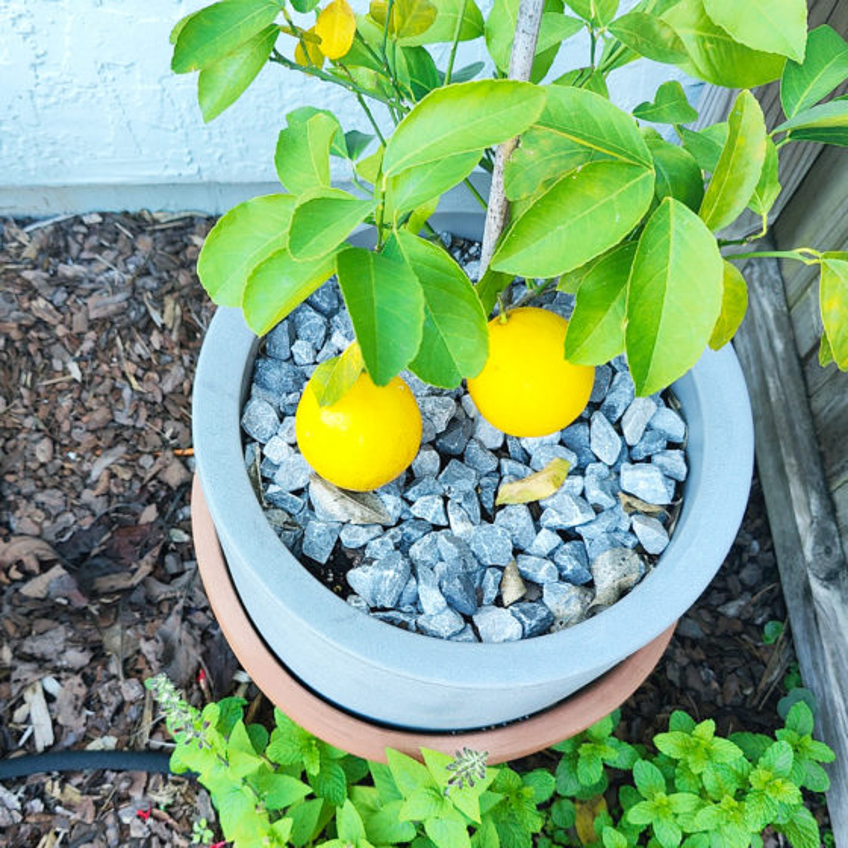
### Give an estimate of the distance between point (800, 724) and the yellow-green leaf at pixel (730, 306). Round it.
44 centimeters

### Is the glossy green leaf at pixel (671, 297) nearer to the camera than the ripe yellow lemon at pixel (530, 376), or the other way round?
the glossy green leaf

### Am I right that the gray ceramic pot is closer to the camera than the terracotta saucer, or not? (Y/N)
Y

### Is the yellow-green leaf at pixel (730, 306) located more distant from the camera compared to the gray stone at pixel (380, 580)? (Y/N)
N

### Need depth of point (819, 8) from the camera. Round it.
98 centimeters

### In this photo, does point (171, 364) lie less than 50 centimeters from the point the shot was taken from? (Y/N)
N

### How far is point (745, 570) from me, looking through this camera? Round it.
115 centimeters

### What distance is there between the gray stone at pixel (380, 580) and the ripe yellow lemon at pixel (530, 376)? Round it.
16 centimeters

